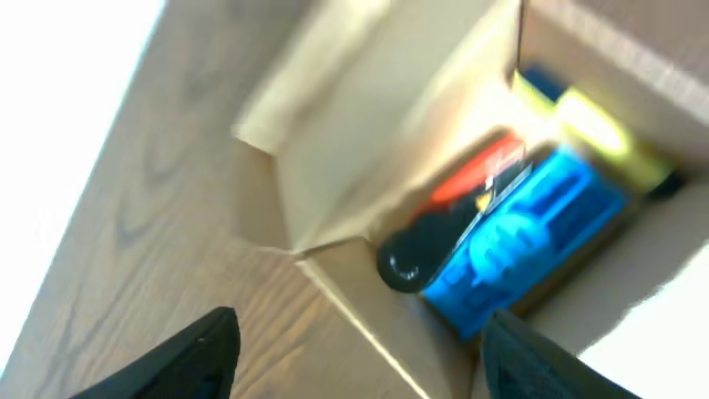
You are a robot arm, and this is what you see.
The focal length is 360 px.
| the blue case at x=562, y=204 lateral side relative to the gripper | right |
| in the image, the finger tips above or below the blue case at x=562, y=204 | below |
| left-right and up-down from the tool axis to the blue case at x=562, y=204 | right by 134 millimeters / down by 33 millimeters |
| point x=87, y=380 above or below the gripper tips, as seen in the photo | below |
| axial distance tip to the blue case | 138 millimeters |
